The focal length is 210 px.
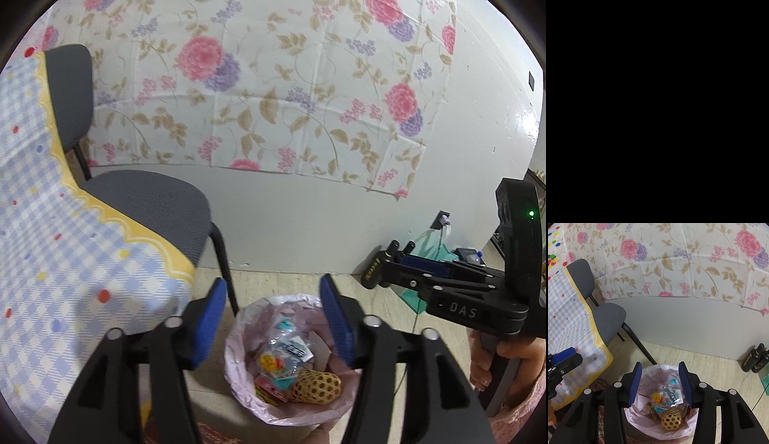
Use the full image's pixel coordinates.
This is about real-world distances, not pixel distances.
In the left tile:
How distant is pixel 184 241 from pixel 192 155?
0.333m

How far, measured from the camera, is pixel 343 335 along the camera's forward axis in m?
0.075

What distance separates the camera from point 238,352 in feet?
1.022

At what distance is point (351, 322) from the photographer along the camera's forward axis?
0.252ft

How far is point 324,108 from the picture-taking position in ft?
1.376

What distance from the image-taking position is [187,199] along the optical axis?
285mm

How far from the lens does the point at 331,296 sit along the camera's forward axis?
0.322 ft

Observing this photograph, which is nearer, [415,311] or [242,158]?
[242,158]

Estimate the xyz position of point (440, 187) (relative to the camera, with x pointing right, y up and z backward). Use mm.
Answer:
(598, 152, -564)

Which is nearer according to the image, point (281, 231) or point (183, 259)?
point (183, 259)

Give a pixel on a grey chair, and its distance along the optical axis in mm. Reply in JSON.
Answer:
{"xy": [146, 202], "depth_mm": 264}

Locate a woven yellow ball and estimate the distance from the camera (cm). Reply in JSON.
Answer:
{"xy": [317, 387], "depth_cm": 30.3}

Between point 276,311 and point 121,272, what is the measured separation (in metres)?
0.320

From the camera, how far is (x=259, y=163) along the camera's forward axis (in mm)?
507

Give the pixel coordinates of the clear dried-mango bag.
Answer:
(282, 354)

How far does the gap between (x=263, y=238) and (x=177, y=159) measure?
35.5 cm

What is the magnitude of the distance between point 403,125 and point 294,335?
0.606 metres

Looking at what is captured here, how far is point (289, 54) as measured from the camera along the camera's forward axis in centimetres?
33.1

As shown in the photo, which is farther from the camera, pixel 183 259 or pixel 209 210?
pixel 209 210

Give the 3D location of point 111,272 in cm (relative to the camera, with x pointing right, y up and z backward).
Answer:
(-17.0, -4.4, -17.1)

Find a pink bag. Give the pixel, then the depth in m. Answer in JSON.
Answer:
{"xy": [238, 344], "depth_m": 0.320}
